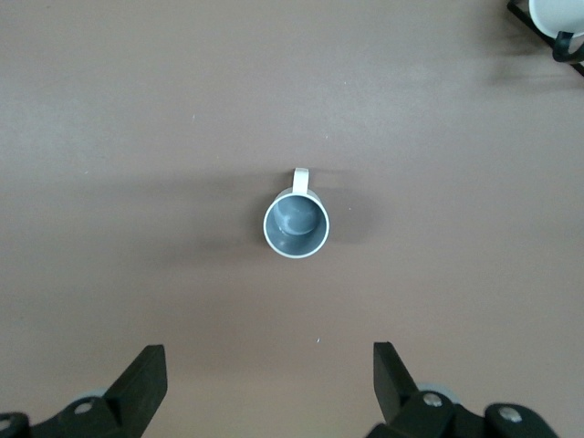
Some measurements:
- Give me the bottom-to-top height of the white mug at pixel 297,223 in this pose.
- 8.3 cm
